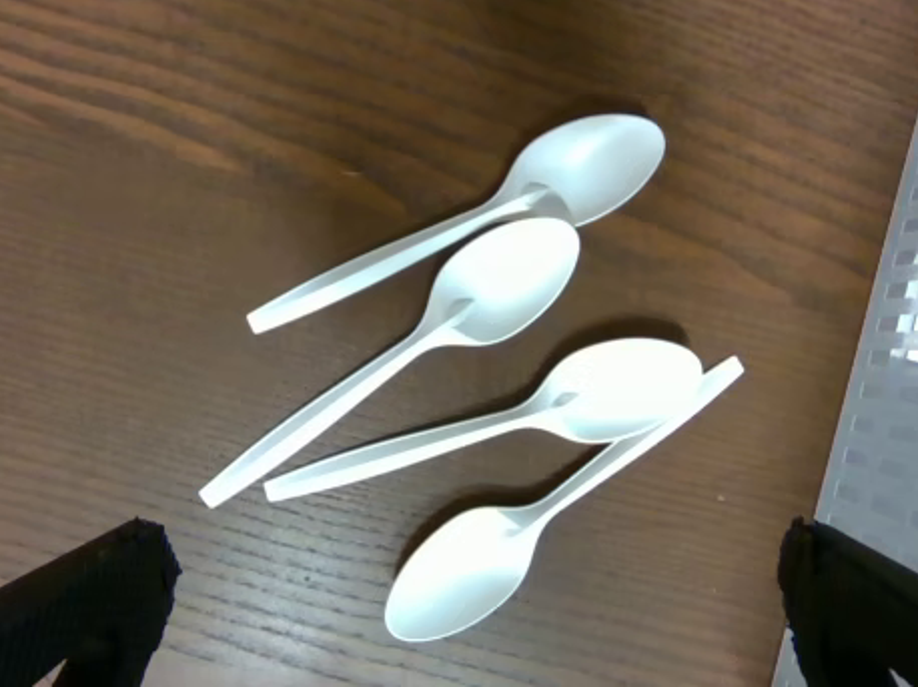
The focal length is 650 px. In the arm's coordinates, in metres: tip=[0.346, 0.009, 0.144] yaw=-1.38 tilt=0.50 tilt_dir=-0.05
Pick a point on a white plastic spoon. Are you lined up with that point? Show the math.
White plastic spoon: at (502, 277)
Where the gripper would land: (414, 427)
Gap right in the picture ≈ 0.031 m
Gap up in the picture ≈ 0.057 m
Picture right, in the arm's axes = (cos(yaw), sin(yaw)) = (cos(-1.38), sin(-1.38)) = (0.190, -0.982)
Picture up, in the arm's axes = (-sin(yaw), cos(yaw)) = (0.982, 0.190)
Move = gap right × picture right + gap up × picture up = 0.031 × (0.190, -0.982) + 0.057 × (0.982, 0.190) = (0.062, -0.020) m
Target = tip + move = (0.346, 0.009) + (0.062, -0.020) = (0.408, -0.011) m
Length of the move = √(0.062² + (-0.020)²) = 0.065 m
Lined up (within 0.02 m)? 0.065 ≥ 0.02, so no
